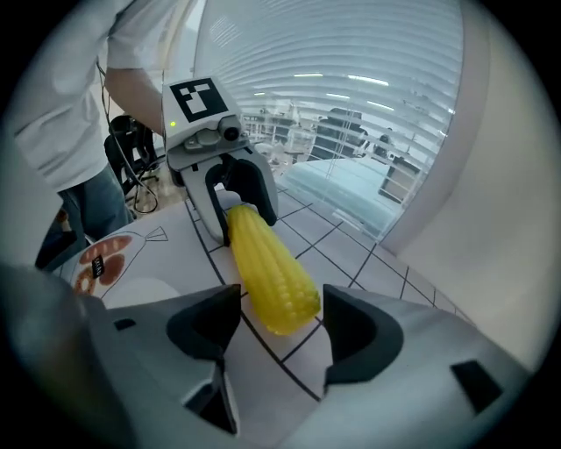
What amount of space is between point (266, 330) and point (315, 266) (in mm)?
87

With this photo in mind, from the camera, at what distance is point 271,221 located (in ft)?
0.550

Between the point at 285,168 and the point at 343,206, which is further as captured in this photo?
the point at 285,168

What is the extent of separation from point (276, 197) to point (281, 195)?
0.306 ft

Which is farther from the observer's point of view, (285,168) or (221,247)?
(285,168)

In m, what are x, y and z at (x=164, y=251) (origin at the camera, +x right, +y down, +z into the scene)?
(-0.148, 0.036, 0.134)

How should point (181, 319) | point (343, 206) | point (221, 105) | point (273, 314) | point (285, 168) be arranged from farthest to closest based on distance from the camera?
point (285, 168) > point (343, 206) > point (221, 105) > point (273, 314) > point (181, 319)

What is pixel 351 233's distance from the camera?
0.203 meters

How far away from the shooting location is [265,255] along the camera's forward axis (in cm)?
10.3

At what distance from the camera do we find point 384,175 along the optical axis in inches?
7.62

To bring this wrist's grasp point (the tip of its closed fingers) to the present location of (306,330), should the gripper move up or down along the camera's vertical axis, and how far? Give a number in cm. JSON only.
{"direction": "down", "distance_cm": 4.3}

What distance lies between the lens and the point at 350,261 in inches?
6.32

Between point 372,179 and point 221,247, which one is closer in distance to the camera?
point 221,247

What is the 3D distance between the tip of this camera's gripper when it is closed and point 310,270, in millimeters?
58

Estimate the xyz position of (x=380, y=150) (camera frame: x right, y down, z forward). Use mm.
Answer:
(169, -122, 176)

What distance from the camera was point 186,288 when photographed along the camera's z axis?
10.9 cm

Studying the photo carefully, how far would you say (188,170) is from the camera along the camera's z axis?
0.119 meters

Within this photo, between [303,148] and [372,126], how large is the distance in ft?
0.503

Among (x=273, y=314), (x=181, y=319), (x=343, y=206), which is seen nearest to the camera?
(x=181, y=319)

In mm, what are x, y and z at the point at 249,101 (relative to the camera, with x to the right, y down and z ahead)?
(-97, -374, 317)

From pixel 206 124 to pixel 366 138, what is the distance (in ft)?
0.789

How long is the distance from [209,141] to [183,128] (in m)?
0.030

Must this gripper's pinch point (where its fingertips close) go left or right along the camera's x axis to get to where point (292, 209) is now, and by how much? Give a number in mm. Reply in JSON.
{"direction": "right", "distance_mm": 27}

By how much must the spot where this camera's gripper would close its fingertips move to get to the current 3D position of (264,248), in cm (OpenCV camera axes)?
(-0.7, -3.1, 0.2)

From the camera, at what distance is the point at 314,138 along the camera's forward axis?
25.0 cm

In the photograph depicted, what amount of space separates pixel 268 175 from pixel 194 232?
13.0 cm

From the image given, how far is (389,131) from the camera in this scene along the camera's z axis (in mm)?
149
